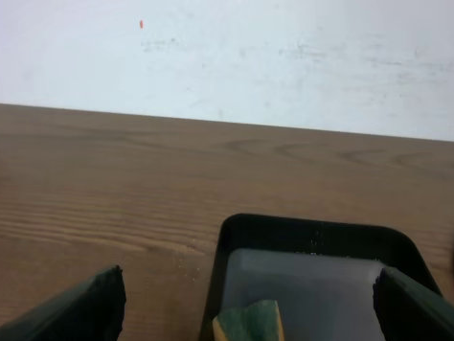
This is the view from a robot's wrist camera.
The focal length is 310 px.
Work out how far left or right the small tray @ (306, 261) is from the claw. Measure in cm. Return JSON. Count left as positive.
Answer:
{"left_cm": -5.8}
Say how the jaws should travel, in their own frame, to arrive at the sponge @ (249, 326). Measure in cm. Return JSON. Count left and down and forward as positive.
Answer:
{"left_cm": 0.0, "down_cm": 12.1, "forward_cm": 7.8}
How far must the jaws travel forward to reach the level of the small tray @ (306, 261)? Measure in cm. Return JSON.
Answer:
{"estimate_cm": 17.2}
